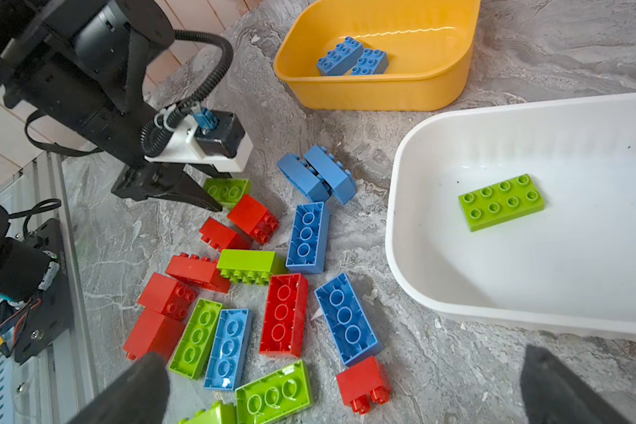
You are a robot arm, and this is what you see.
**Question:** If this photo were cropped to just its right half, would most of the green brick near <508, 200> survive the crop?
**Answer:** Yes.

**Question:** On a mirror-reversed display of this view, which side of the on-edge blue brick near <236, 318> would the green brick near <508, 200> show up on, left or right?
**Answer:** Left.

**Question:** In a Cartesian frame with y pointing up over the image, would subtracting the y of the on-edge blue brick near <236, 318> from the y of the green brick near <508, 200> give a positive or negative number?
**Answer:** Positive.

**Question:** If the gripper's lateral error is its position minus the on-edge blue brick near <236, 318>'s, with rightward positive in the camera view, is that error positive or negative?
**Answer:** Positive.

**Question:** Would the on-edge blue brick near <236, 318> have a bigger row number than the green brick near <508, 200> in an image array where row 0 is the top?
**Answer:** Yes.

